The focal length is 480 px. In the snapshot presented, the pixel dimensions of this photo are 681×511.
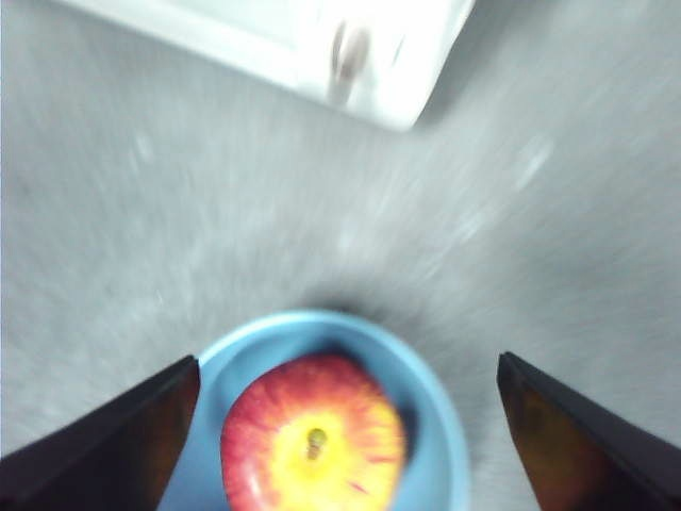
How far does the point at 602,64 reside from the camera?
28.0 cm

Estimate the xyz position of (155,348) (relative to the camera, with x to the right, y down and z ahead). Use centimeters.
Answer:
(-9.5, 4.7, 23.8)

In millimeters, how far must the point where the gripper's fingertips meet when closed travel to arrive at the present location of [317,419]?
56

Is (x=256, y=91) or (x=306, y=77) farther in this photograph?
(x=256, y=91)

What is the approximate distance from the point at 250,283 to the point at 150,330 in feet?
0.18

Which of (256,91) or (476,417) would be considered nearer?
(476,417)

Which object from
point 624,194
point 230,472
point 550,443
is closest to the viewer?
point 550,443

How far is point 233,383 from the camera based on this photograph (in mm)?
206

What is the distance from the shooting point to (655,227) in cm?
25.6

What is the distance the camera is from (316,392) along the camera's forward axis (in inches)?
6.73

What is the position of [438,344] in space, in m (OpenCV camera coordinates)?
(0.045, 0.045, 0.240)

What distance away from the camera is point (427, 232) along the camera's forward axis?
0.25 meters

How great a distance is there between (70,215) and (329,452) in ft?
0.61

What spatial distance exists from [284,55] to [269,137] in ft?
0.14

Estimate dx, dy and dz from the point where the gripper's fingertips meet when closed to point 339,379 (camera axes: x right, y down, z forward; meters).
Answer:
(-0.004, 0.016, 0.052)

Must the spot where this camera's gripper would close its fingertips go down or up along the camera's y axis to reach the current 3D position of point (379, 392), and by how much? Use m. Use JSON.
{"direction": "down", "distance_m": 0.023}

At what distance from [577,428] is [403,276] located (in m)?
0.16

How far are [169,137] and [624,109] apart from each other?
0.26 metres

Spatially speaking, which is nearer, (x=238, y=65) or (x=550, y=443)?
(x=550, y=443)

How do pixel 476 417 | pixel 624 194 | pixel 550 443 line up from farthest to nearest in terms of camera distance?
pixel 624 194, pixel 476 417, pixel 550 443

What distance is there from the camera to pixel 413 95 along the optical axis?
0.23m

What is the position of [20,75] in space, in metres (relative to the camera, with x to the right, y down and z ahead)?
(-0.187, -0.102, 0.272)

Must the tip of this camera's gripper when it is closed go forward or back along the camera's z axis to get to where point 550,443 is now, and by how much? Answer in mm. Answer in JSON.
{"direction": "back", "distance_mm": 27}

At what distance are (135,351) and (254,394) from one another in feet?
0.32

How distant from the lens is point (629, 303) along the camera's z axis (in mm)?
246

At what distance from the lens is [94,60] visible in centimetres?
27.5

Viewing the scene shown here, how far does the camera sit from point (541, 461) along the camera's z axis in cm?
10.0
